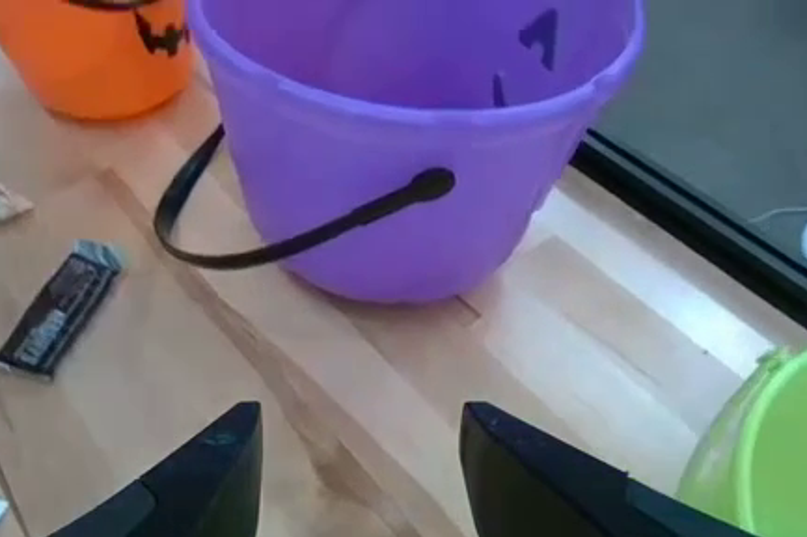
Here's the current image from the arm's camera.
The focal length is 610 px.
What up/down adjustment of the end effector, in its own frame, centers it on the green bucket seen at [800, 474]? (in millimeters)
Down: 65 millimeters

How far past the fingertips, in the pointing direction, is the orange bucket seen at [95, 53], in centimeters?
Approximately 28.7 centimeters

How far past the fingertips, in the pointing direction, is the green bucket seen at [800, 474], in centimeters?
Approximately 8.5 centimeters

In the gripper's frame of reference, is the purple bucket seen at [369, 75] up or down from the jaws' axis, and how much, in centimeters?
Up: 7.2 centimeters

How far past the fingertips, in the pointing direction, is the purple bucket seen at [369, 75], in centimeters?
Approximately 28.3 centimeters

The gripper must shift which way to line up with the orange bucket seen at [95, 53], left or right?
Left

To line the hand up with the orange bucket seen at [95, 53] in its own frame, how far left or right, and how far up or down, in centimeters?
Left: 14.0 centimeters, then up: 8.4 centimeters

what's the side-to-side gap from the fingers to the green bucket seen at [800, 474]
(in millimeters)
Right: 159 millimeters

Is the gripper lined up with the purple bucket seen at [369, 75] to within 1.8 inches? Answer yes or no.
No

